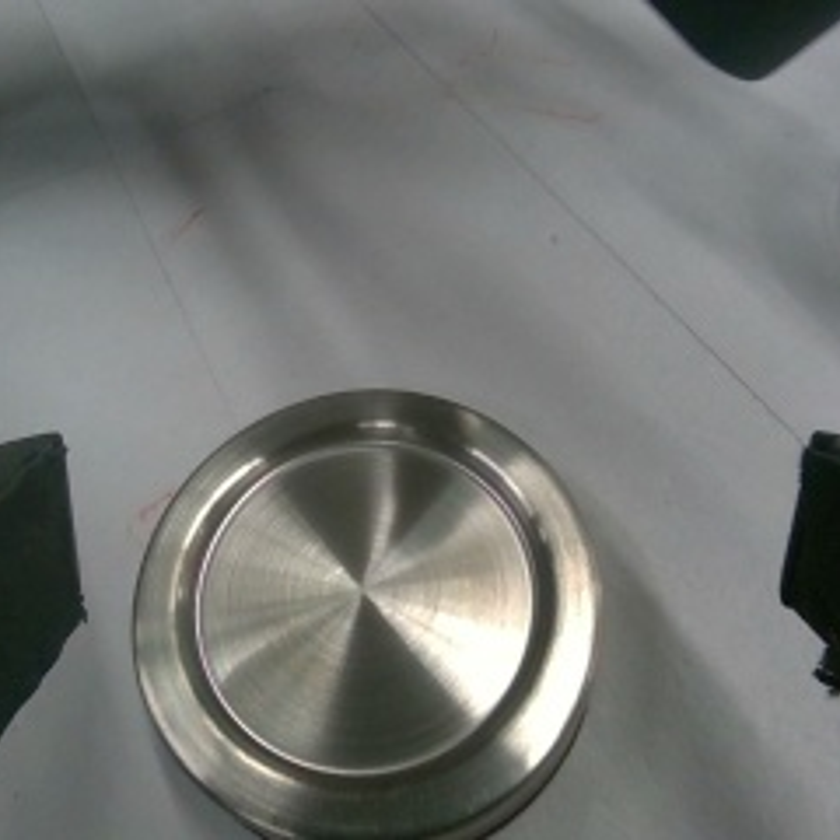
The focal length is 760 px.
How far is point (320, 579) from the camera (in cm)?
11.8
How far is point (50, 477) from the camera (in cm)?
8.3
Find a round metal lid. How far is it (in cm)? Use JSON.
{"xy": [369, 603], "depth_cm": 11.5}
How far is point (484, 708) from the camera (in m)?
0.104
